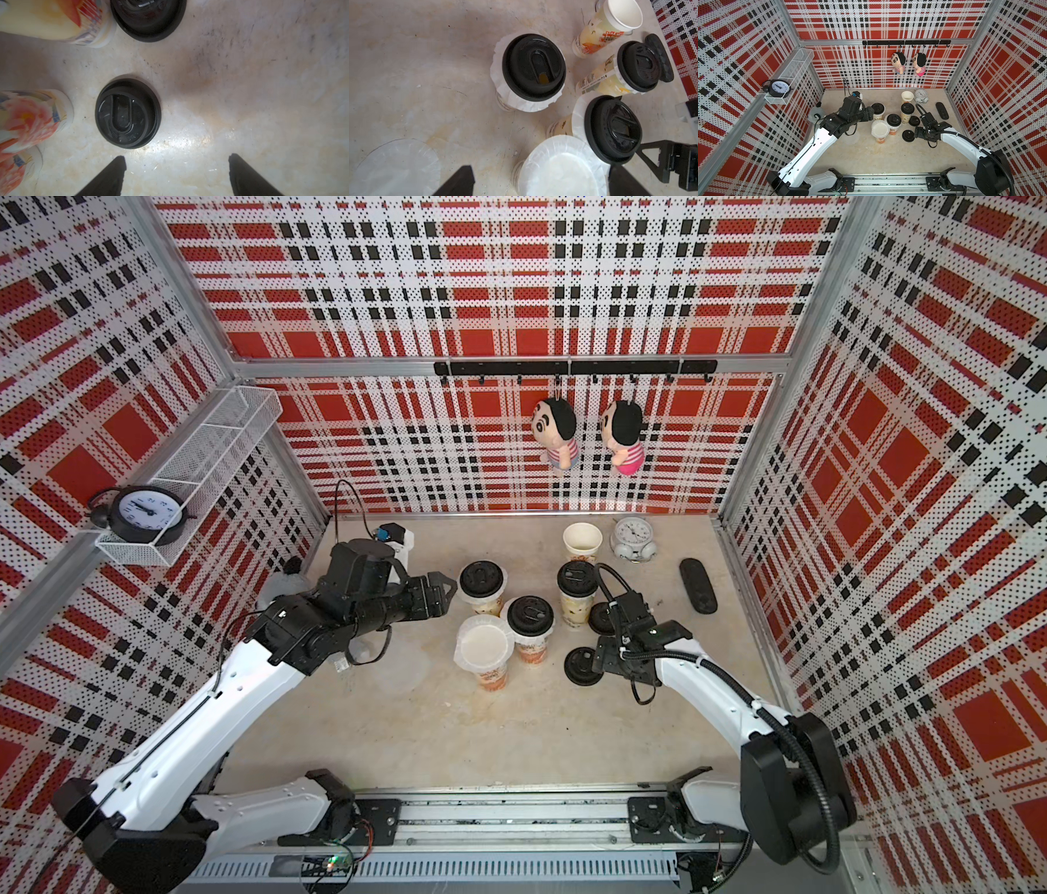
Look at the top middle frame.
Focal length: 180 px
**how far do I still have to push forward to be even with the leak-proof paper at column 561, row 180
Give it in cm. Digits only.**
7.4

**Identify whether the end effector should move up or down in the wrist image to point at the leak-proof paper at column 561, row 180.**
down

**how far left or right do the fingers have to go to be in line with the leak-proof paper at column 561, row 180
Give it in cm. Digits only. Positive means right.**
2.5

